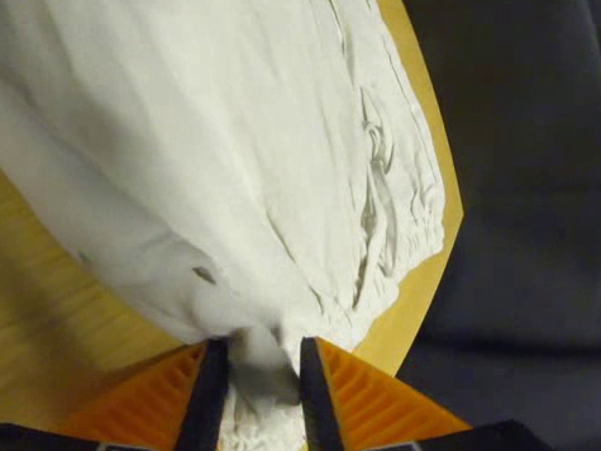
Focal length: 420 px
Query: Camera-wise, the gathered waistband at 257,422 or the trousers at 149,29, which is closer?
Result: the trousers
Query: Which object has the greater depth, pixel 6,333 or pixel 158,153?
Result: pixel 158,153
Query: I want to know how far pixel 344,164 is from the camera. Use centimetres.
Result: 20.6 cm
Query: Looking at this photo, what's the depth of pixel 497,162? Use centimetres.
Result: 51.5 cm
Query: whether pixel 367,8 is farther from the viewer than pixel 63,212
Answer yes or no.
Result: yes
Query: Depth of pixel 143,409 from the viewer? Use centimetres.
Result: 8.9 cm
